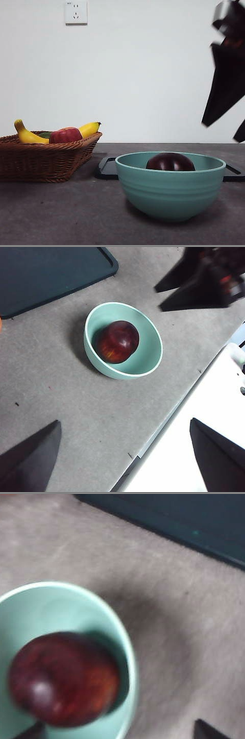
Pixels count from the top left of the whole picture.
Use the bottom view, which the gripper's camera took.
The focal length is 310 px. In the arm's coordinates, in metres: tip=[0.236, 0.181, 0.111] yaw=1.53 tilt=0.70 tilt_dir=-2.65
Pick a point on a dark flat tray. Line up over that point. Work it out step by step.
Dark flat tray: at (237, 525)
Where the gripper would land: (170, 728)
Offset right in the picture ~ 0.049 m
Offset up in the picture ~ 0.129 m
Picture right, in the arm's axes = (cos(yaw), sin(yaw)) = (cos(1.53), sin(1.53)) = (0.041, 0.999)
Picture up, in the arm's axes = (-sin(yaw), cos(yaw)) = (-0.999, 0.041)
Move = offset right * picture right + offset up * picture up = 0.049 * (0.041, 0.999) + 0.129 * (-0.999, 0.041) = (-0.127, 0.054) m
Goal = tip + move = (0.236, 0.181) + (-0.127, 0.054) = (0.109, 0.235) m
Distance to move = sqrt((-0.127)**2 + 0.054**2) = 0.138 m
Lined up already (within 0.02 m)? 0.138 >= 0.02, so no
